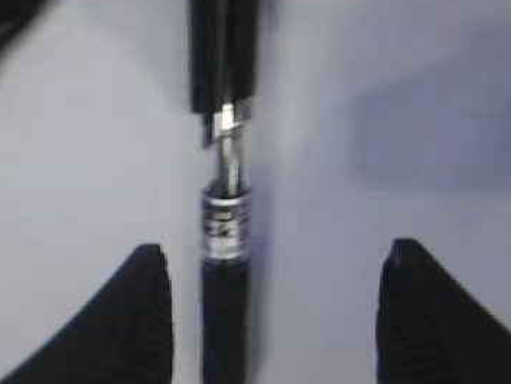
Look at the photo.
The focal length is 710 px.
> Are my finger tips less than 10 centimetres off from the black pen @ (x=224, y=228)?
yes
